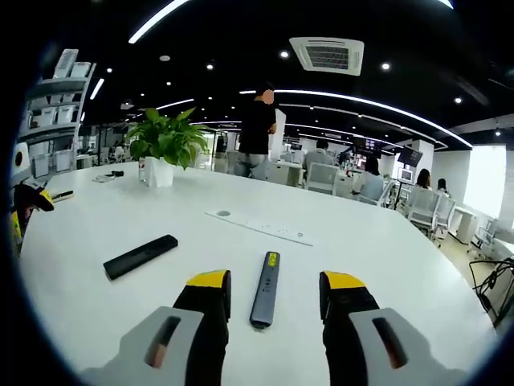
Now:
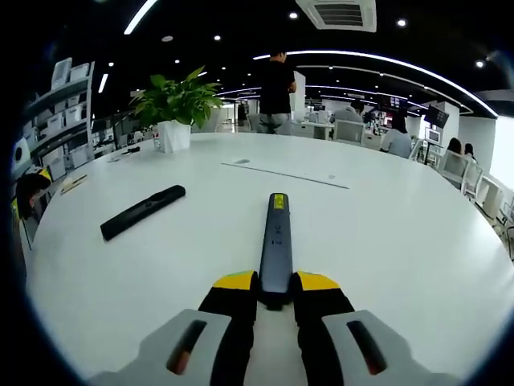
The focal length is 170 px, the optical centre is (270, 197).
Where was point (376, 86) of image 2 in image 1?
[353, 127]
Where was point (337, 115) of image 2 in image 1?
[313, 157]
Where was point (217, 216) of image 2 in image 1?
[209, 270]
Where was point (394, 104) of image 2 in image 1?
[369, 146]
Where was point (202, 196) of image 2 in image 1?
[193, 249]
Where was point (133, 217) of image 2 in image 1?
[136, 263]
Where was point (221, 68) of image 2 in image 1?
[207, 98]
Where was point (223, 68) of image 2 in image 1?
[210, 98]
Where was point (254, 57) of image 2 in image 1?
[241, 91]
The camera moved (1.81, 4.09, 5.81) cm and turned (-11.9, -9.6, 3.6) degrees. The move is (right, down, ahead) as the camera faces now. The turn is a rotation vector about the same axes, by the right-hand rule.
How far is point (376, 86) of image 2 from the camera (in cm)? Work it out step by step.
In image 1: (353, 127)
Lens distortion: too large to triangulate
Depth by eye ≈ 422.7 cm
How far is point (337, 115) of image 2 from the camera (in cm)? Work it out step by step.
In image 1: (313, 157)
Lens distortion: too large to triangulate
Depth by eye ≈ 222.8 cm
